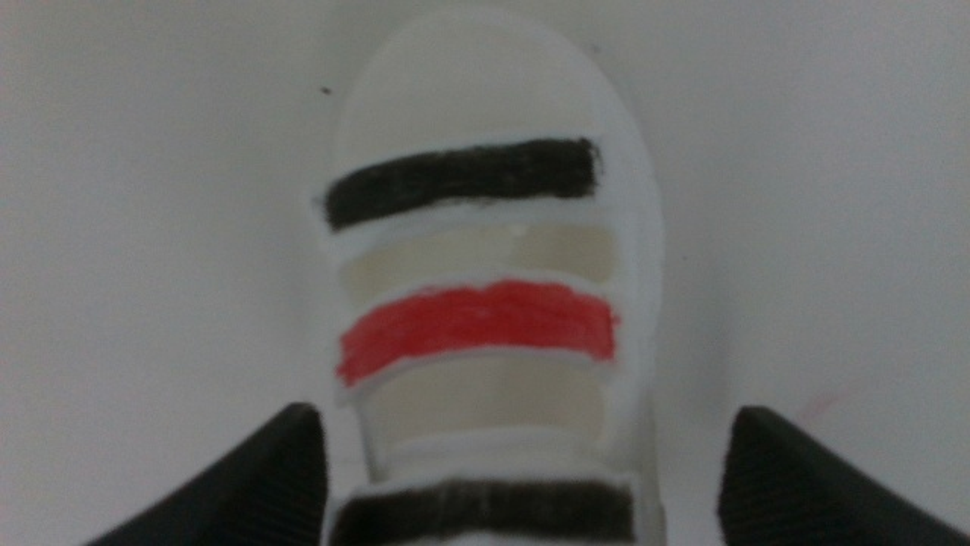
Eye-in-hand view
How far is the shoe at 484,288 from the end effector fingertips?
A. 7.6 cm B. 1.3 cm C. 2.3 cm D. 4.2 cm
D
